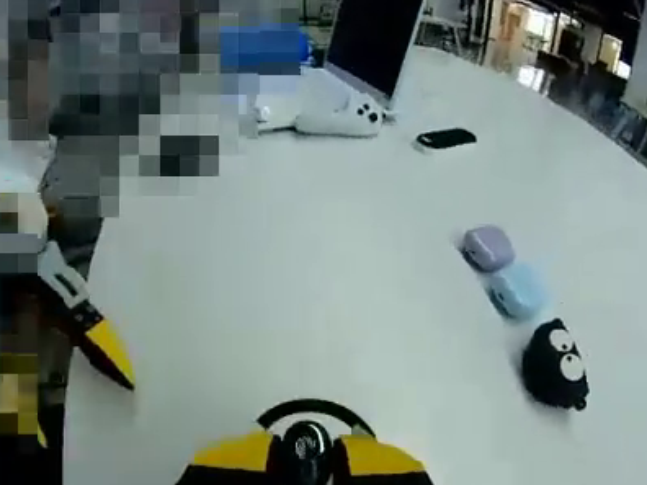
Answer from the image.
Tell me: pixel (293,169) or pixel (538,430), which is nearer the camera?
Answer: pixel (538,430)
How far is pixel (141,186) from where the picture was taken? Give it in centimeters. Leave out the unit.
Answer: 41
From the camera, how far is pixel (378,366)? Give it in centimeters. Leave out the unit.
Answer: 23
